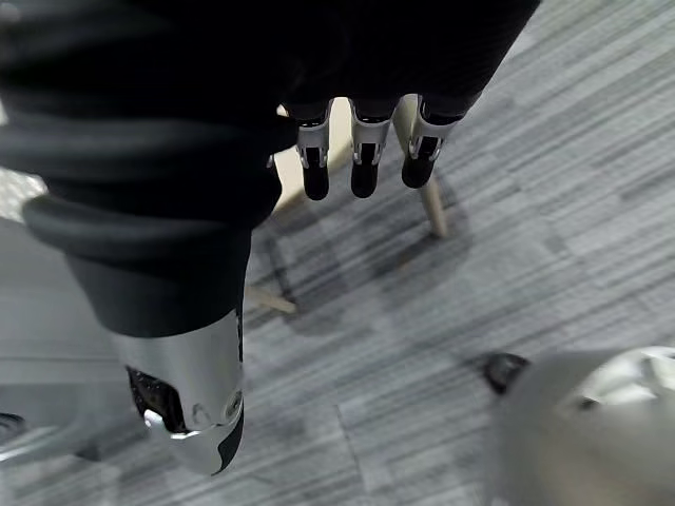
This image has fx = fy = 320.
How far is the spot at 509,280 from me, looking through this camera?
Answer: About 0.581 m.
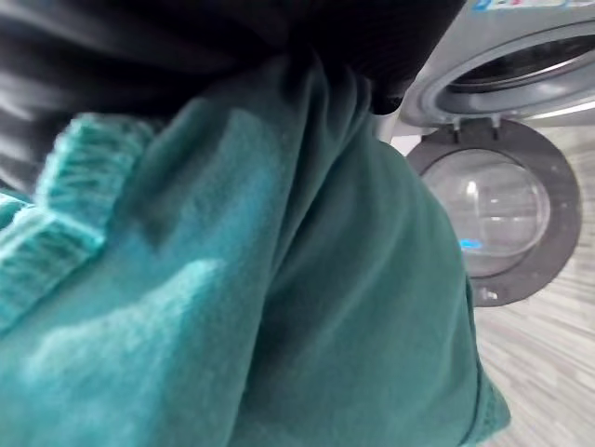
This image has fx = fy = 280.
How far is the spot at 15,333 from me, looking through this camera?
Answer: About 0.041 m.
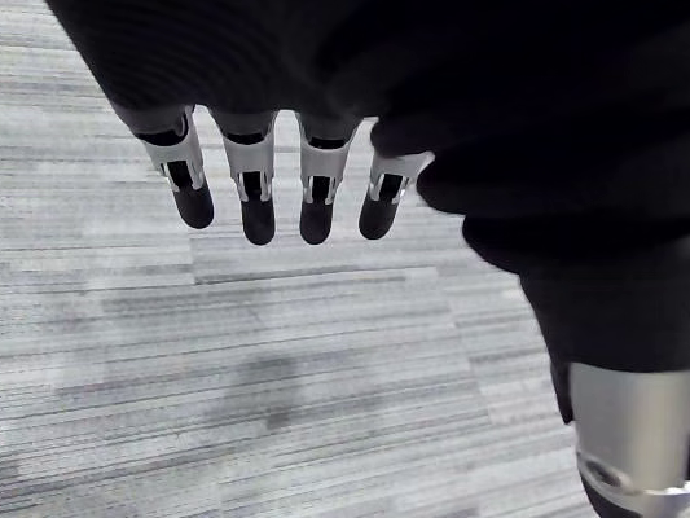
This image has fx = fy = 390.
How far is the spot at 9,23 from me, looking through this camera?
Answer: About 0.737 m.
